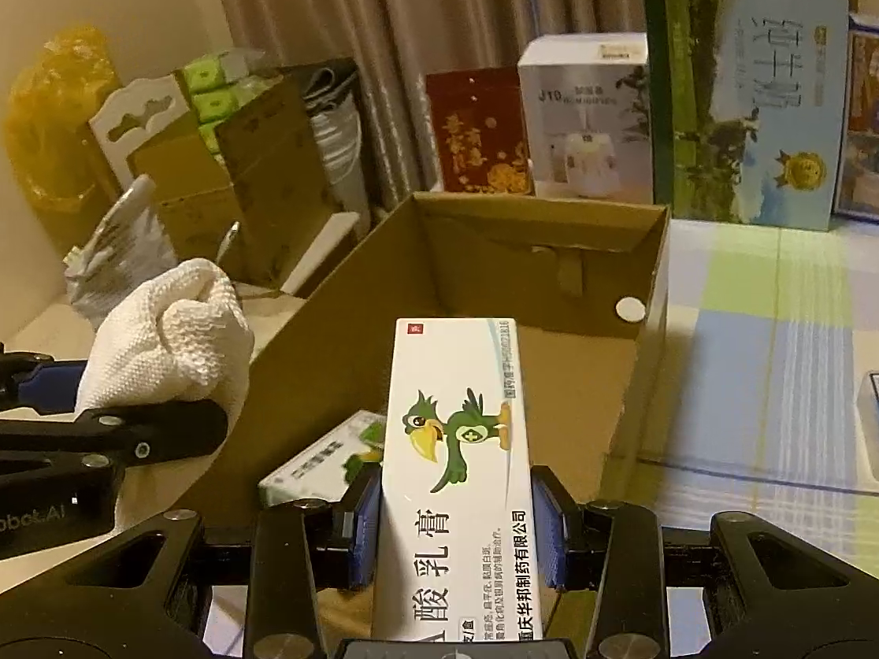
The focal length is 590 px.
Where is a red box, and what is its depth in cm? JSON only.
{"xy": [477, 131], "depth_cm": 63.9}
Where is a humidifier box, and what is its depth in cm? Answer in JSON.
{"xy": [580, 116], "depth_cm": 57.7}
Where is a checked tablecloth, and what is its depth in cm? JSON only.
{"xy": [810, 345], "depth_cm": 43.9}
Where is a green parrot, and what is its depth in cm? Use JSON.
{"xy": [458, 462], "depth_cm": 13.4}
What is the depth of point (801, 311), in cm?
47.1
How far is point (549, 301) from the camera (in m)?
0.492
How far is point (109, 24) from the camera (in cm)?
138.2
